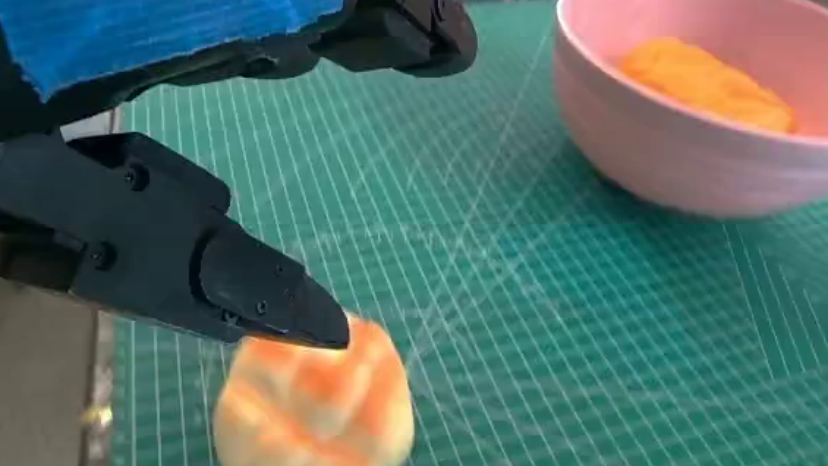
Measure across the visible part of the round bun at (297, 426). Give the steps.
True span ~ 7.2 cm
Opposite edges: (214, 445), (411, 401)
Span in the image = sqrt((411 - 214)**2 + (445 - 401)**2) = 202 px
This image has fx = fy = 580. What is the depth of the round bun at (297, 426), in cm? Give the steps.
Distance from the camera = focal length * true span / span in the image = 580 * 7.2 / 202 = 20.7 cm
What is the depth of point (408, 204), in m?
0.341
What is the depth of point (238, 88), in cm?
41.7
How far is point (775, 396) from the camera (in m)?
0.264
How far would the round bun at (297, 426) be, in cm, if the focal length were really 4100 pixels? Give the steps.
Distance from the camera = focal length * true span / span in the image = 4100 * 7.2 / 202 = 146.1 cm
